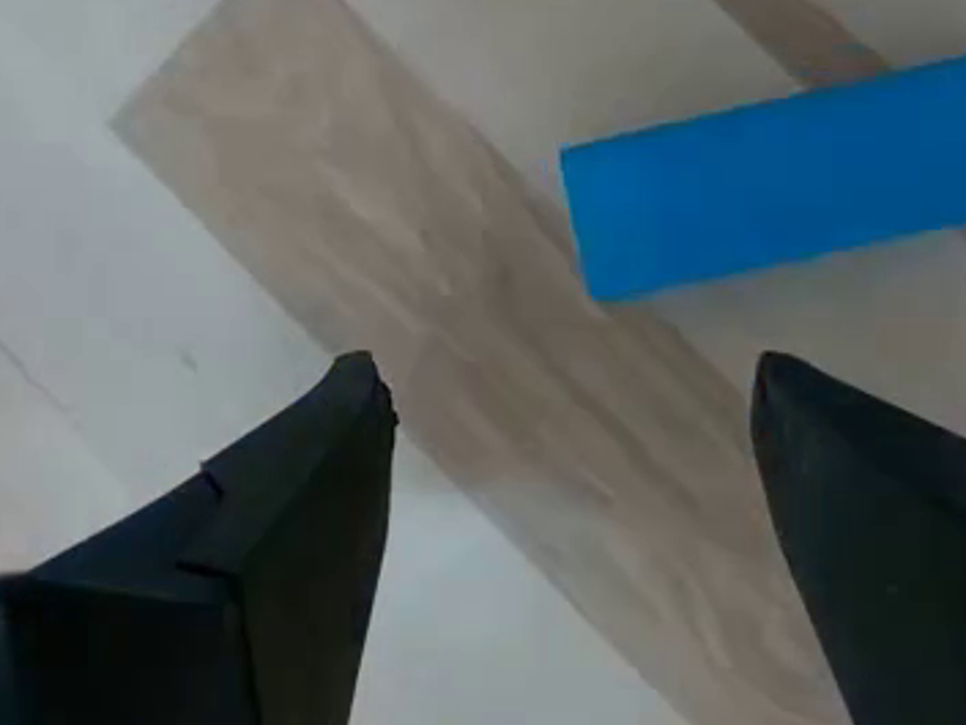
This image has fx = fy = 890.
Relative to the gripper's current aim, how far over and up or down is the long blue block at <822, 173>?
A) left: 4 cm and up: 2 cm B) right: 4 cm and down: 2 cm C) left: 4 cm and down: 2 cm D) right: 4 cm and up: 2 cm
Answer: D)
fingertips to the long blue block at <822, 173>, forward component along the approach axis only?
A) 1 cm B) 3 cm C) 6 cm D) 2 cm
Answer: B)
